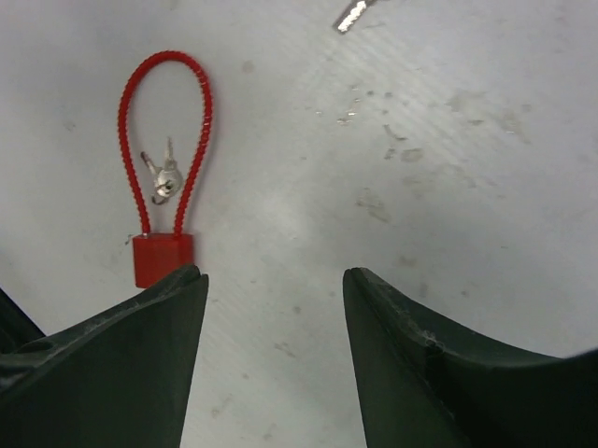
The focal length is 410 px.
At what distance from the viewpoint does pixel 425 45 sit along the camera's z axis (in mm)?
198

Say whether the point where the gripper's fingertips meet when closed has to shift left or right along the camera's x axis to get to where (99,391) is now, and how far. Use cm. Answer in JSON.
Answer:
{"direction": "left", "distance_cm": 2.1}

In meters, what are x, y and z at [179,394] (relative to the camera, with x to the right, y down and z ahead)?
(-0.033, 0.047, 0.111)

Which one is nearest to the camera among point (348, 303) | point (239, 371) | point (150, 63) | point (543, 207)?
point (348, 303)

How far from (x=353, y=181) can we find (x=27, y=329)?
25.8 cm

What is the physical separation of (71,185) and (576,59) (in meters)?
0.289

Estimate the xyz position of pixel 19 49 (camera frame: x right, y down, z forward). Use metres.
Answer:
(-0.182, -0.113, 0.253)

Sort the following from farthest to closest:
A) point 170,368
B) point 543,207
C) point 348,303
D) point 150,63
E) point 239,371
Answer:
1. point 239,371
2. point 150,63
3. point 543,207
4. point 348,303
5. point 170,368

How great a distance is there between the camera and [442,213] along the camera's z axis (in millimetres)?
209

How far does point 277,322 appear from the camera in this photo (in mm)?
240

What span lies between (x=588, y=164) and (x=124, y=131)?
245 millimetres

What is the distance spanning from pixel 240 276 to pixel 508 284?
144 millimetres

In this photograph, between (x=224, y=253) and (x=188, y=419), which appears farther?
(x=188, y=419)

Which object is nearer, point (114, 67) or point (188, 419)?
point (114, 67)

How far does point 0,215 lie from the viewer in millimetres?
279

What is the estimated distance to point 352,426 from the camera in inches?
9.43

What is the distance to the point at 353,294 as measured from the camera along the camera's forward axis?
12.5 cm

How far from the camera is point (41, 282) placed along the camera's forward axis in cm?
27.9

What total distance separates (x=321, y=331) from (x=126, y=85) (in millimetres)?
185

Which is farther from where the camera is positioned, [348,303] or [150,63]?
[150,63]

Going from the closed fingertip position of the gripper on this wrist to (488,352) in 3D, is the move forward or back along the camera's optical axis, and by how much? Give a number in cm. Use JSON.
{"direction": "back", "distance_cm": 7.9}

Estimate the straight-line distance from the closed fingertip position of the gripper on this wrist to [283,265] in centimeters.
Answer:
8.5

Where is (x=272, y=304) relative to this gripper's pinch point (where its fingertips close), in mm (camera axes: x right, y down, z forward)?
(-6, 30, 90)

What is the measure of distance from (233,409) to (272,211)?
0.132 m

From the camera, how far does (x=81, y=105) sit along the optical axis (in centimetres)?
24.8

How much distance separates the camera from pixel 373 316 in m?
0.101

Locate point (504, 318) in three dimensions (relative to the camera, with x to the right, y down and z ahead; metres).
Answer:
(0.104, 0.048, 0.210)
